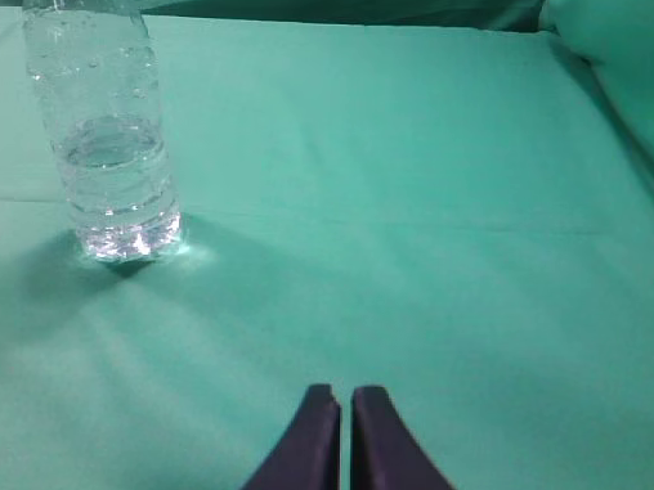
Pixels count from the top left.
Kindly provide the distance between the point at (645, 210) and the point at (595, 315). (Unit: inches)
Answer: 4.5 inches
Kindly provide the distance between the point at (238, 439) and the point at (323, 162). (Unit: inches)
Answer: 9.1 inches
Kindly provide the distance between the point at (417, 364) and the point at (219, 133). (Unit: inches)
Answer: 10.4 inches
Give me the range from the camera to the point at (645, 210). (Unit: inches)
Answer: 15.8 inches
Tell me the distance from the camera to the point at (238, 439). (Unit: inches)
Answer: 10.7 inches
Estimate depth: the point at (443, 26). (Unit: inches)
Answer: 27.4 inches
